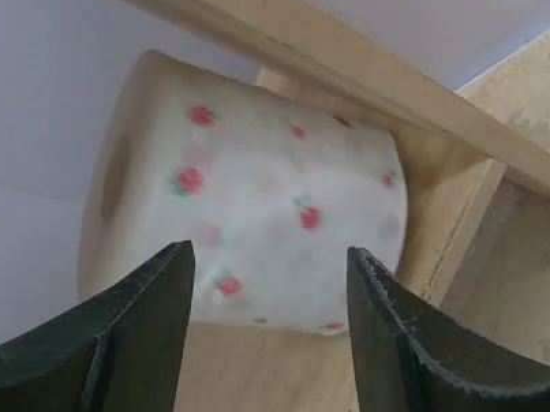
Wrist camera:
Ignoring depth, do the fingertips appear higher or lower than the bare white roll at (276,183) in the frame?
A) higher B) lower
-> B
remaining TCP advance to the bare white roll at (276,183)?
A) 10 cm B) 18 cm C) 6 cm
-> C
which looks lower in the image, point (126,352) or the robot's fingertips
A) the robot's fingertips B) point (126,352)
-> B
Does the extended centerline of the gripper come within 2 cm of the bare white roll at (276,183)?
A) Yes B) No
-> B
